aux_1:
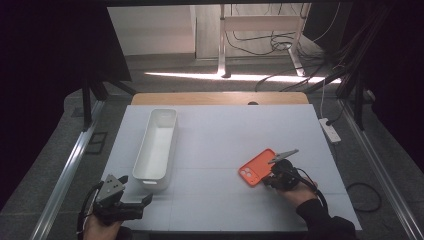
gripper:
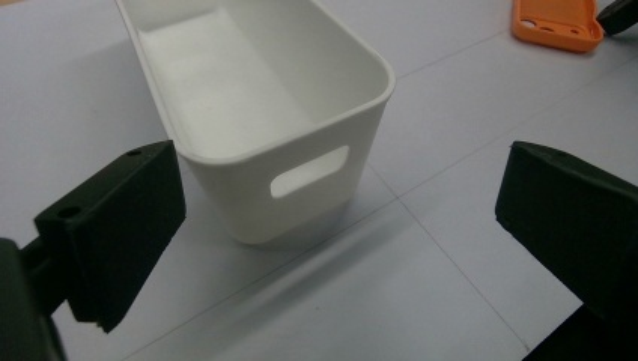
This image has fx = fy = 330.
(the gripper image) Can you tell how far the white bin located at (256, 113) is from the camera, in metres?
0.254 m.
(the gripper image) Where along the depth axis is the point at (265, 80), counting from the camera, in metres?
0.274 m.
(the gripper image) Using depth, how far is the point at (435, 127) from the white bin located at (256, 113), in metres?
0.139 m.
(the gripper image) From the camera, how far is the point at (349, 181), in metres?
0.185 m.
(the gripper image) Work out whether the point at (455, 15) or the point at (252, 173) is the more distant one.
The point at (455, 15).
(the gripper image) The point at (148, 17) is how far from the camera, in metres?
0.308 m.
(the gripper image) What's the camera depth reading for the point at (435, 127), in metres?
0.252 m.
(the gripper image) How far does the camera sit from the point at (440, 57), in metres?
0.298 m.
